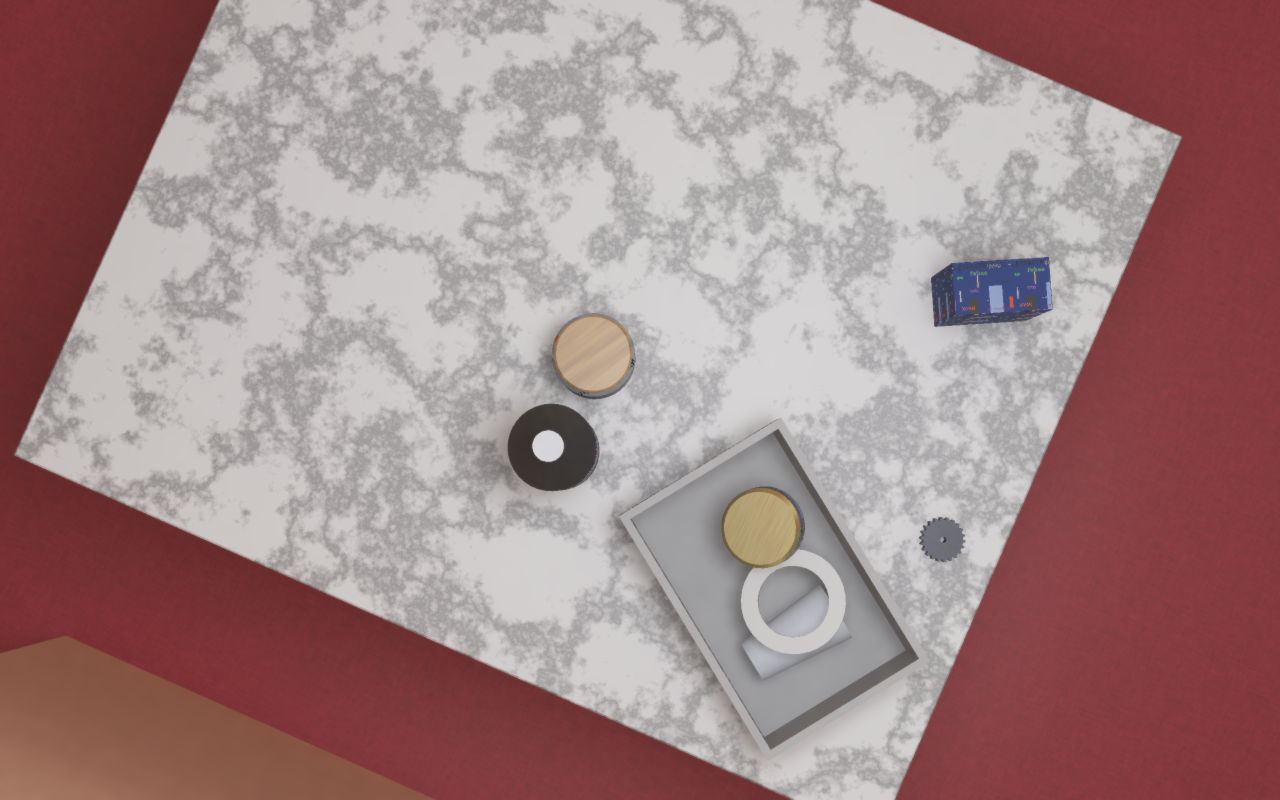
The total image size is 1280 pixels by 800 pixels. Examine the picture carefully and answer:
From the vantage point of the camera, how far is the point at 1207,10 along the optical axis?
10.322 feet

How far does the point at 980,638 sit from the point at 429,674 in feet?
2.567

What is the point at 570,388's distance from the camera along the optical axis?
2.349 metres

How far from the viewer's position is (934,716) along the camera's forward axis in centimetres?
310.9

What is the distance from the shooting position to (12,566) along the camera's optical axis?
3.117 m

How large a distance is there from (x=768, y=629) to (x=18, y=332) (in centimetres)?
133.7

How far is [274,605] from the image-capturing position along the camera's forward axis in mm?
3115

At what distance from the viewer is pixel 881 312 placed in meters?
2.438

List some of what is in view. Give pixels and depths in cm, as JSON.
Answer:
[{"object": "bottle", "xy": [553, 448], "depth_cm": 212.1}, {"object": "can", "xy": [763, 527], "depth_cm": 230.8}]

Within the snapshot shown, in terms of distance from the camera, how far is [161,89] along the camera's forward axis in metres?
3.142

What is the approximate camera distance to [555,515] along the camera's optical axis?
7.972 feet

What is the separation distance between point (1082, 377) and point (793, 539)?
0.967 meters

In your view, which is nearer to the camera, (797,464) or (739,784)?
(797,464)

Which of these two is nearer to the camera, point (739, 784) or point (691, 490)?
point (691, 490)

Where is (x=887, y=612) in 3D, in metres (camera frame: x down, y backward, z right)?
(0.228, -2.354, 0.265)

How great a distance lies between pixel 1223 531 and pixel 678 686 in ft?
3.470

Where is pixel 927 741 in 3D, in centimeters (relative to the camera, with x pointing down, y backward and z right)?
(48.3, -310.8, 40.7)

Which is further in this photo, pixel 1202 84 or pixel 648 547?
pixel 1202 84
